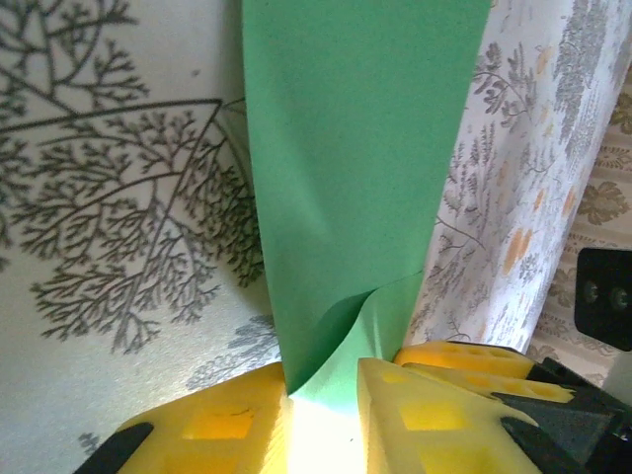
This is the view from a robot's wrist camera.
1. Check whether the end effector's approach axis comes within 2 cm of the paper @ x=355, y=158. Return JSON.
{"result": false}
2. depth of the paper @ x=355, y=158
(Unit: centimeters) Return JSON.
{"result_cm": 10.2}
